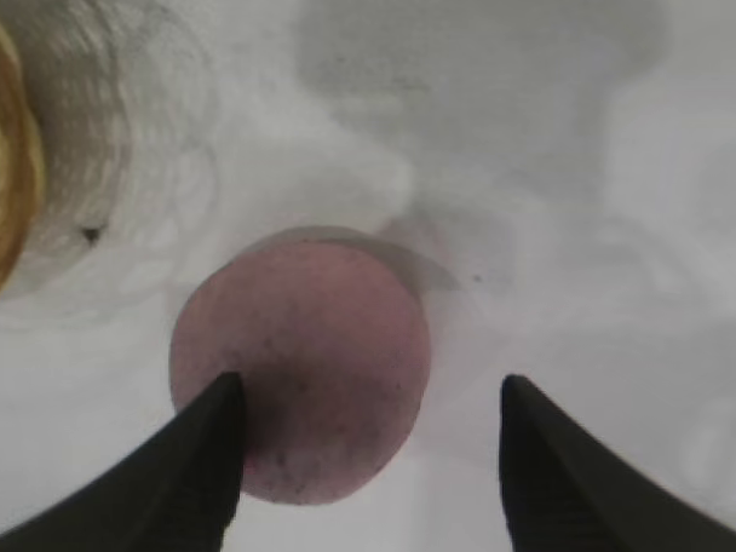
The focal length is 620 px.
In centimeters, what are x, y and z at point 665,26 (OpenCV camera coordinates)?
(7.2, -6.1, 14.9)

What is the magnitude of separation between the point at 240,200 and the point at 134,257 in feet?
0.120

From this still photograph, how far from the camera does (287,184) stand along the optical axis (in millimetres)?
169

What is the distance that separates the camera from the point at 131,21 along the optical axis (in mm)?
164

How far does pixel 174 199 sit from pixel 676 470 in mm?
160

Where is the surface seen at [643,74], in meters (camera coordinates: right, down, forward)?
(0.068, -0.050, 0.152)

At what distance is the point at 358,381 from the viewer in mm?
130

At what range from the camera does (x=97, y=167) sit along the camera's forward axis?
0.571 ft

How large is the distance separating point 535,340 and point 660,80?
74 millimetres

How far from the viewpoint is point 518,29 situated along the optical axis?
153 millimetres

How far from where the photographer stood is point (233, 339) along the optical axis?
13.0 centimetres

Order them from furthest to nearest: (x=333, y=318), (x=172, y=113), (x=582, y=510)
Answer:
1. (x=172, y=113)
2. (x=333, y=318)
3. (x=582, y=510)

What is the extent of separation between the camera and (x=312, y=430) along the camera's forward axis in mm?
126

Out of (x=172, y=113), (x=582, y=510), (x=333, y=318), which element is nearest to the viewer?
(x=582, y=510)

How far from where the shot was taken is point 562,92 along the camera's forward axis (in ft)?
0.508

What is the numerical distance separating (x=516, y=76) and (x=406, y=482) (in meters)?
0.123

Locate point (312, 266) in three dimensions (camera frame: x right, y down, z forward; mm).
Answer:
(-12, -2, 140)

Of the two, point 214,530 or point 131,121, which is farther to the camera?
point 131,121

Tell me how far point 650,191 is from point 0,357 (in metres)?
0.196

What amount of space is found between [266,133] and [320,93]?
1.8 centimetres

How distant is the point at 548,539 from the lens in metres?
0.096

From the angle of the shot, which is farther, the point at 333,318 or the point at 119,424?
the point at 119,424

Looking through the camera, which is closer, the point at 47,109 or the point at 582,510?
the point at 582,510
